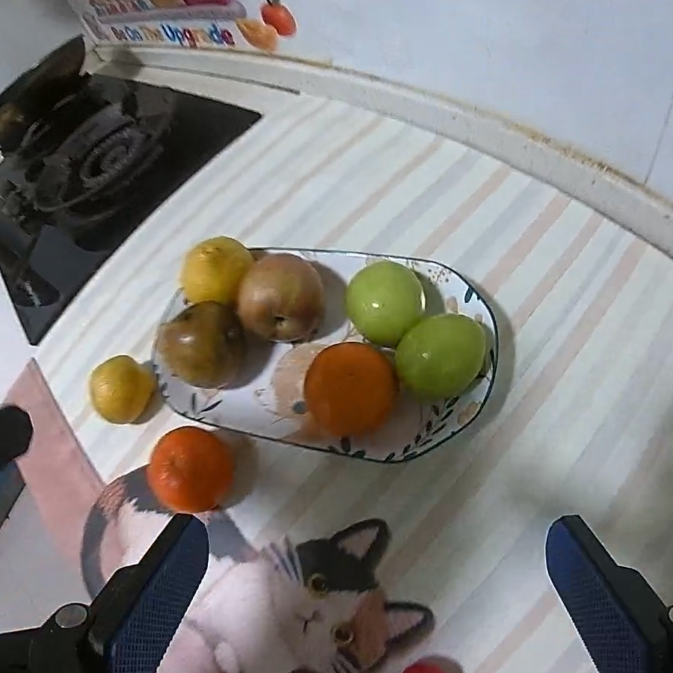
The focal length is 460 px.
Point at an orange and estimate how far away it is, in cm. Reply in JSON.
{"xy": [351, 389], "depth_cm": 28.9}
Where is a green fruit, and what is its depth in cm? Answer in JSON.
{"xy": [384, 294], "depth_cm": 30.6}
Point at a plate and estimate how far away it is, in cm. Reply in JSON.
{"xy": [264, 406], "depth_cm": 34.7}
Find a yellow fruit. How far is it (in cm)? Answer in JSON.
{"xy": [214, 264], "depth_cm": 32.5}
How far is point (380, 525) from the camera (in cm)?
30.9
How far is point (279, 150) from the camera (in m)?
0.467
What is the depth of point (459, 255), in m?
0.374
